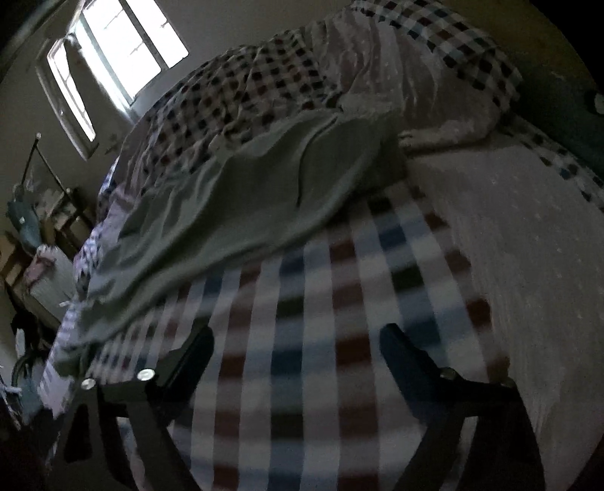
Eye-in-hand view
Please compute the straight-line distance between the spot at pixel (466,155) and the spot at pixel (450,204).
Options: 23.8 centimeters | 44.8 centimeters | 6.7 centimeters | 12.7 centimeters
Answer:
12.7 centimeters
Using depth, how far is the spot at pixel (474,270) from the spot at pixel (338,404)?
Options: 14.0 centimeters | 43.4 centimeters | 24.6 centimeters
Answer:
14.0 centimeters
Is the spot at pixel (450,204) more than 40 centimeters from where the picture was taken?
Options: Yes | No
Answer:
No
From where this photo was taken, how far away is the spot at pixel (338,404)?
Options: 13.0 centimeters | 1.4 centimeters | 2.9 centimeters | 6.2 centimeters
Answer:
13.0 centimeters
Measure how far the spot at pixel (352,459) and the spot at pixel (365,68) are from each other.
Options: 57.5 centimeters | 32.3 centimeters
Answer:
57.5 centimeters
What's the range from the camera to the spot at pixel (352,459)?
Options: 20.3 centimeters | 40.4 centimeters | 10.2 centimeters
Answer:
10.2 centimeters
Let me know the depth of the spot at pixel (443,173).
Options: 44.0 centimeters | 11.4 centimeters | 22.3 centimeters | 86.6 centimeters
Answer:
22.3 centimeters
